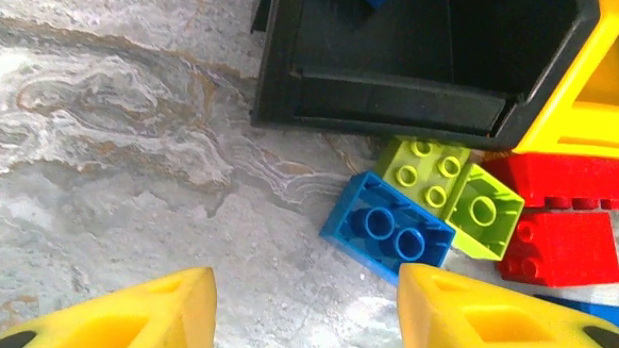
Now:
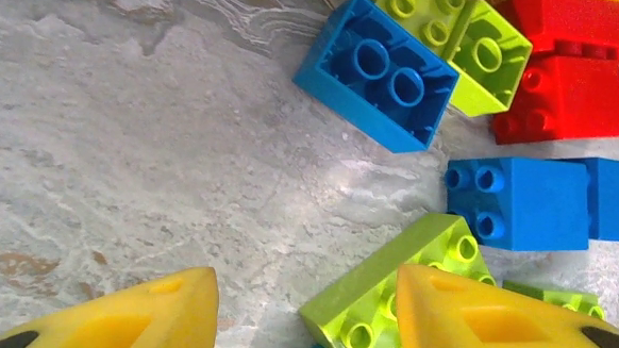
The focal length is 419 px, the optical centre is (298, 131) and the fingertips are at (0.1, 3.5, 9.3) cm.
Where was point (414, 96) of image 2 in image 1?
[416, 251]
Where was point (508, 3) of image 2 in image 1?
[504, 161]
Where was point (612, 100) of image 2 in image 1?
[603, 249]
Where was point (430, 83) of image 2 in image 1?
[432, 236]
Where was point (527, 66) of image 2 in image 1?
[519, 219]
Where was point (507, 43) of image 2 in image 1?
[503, 196]
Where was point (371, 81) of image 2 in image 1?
[380, 240]
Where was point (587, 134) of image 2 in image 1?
[578, 282]
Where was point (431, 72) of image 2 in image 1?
[433, 227]
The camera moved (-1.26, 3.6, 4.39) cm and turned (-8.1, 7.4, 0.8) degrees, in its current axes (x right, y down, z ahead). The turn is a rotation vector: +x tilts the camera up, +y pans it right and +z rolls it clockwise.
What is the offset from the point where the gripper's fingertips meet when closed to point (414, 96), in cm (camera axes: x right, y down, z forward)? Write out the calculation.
In image 1: (416, 251)
Lens distortion: small
With the camera's turn undone = (416, 251) rotated by (8.1, -7.4, -0.8) degrees = (358, 185)
Disparity in y = 185 - 96 = 89 px
Pixels from centre = 185 - 131 = 54 px
Depth = (focal length · move down - pixels from centre · move ahead) / disparity = (419 · 3.6 - 54 · 4.39) / 89 = (1508.4 - 237.06) / 89 = 1271.34 / 89 = 14.3 cm
Right of the camera = (x - centre x) · depth / focal length = (414 - 298) · 14.3 / 419 = 4.0 cm
Down from the camera = (y - centre y) · depth / focal length = (96 - 131) · 14.3 / 419 = -1.2 cm
Offset = (right, down, depth) - fingertips = (4.0, -1.2, 14.3) - (0.1, 3.5, 9.3) = (3.9, -4.7, 5.0) cm
Is that point where the fingertips would close? no
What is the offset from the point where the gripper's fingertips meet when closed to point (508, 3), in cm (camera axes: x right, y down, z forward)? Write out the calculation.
In image 1: (504, 161)
Lens distortion: small
With the camera's turn undone = (504, 161) rotated by (8.1, -7.4, -0.8) degrees = (440, 99)
Disparity in y = 99 - 3 = 96 px
Pixels from centre = 99 - 131 = -32 px
Depth = (focal length · move down - pixels from centre · move ahead) / disparity = (419 · 3.6 - (-32) · 4.39) / 96 = (1508.4 - (-140.48)) / 96 = 1648.88 / 96 = 17.2 cm
Right of the camera = (x - centre x) · depth / focal length = (508 - 298) · 17.2 / 419 = 8.6 cm
Down from the camera = (y - centre y) · depth / focal length = (3 - 131) · 17.2 / 419 = -5.3 cm
Offset = (right, down, depth) - fingertips = (8.6, -5.3, 17.2) - (0.1, 3.5, 9.3) = (8.5, -8.8, 7.9) cm
Is that point where the fingertips would close? no
